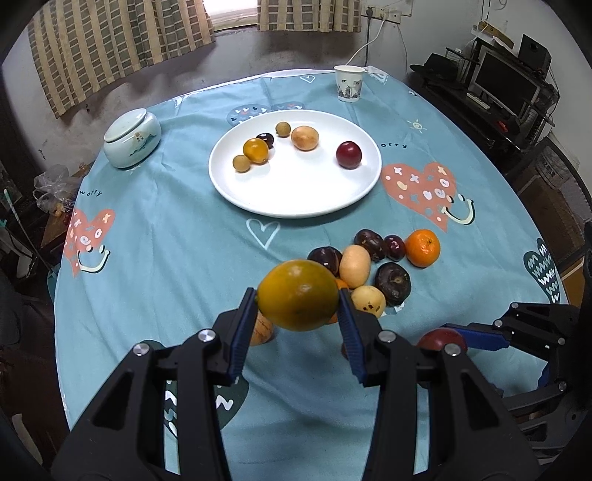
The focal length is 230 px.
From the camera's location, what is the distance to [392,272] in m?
0.230

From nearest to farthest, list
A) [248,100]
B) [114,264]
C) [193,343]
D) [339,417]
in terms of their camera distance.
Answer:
[193,343]
[339,417]
[114,264]
[248,100]

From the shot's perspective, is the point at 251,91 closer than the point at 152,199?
No

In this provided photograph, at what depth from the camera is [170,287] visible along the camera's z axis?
0.783 feet

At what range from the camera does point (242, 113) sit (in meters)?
0.432

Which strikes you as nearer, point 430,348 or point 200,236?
point 430,348

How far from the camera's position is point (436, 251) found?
230 mm

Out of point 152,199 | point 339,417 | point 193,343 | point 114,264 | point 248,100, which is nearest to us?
point 193,343

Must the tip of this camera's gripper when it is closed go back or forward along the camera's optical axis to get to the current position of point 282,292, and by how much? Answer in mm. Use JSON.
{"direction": "back", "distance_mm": 28}

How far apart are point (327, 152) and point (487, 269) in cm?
31.4

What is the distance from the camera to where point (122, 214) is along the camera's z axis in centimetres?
29.7

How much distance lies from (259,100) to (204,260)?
39.6 centimetres

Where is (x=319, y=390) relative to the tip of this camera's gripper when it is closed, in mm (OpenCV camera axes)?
(24, 118, 54)

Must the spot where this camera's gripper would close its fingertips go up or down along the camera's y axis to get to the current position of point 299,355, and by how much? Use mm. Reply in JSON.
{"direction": "down", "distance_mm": 85}

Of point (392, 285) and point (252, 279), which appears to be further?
point (252, 279)

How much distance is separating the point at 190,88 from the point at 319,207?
1.018 m

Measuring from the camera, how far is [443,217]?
0.291 meters

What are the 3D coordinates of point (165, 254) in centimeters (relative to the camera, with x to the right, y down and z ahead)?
(-17.0, 2.5, 26.2)

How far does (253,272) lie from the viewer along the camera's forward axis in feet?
0.826

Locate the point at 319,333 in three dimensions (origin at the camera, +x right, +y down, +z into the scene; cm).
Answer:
(2.4, 10.1, 21.7)

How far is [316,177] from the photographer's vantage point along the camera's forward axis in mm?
322

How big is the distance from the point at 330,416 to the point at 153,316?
0.734 feet

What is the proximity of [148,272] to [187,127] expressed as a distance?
333mm

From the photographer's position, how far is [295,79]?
0.513 meters

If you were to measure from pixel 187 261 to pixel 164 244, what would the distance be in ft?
0.154

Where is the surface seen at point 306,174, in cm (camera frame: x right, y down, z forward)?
(1.6, -8.9, 32.5)

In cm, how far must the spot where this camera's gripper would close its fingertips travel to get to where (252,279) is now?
12.7
